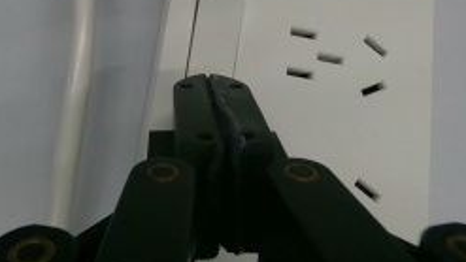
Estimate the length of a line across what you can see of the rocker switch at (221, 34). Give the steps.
True size ≈ 1.4 cm
Opposite edges: (193, 30), (240, 37)
Apparent size = √((240 - 193)² + (37 - 30)²) = 48 px
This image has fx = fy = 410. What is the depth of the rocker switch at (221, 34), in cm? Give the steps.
Distance from the camera = focal length · true size / apparent size = 410 · 1.4 / 48 = 12.0 cm
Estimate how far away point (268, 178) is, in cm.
7.5
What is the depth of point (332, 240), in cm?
5.9
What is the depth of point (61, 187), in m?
0.112
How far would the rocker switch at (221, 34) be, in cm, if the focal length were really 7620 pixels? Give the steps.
Distance from the camera = focal length · true size / apparent size = 7620 · 1.4 / 48 = 222.2 cm
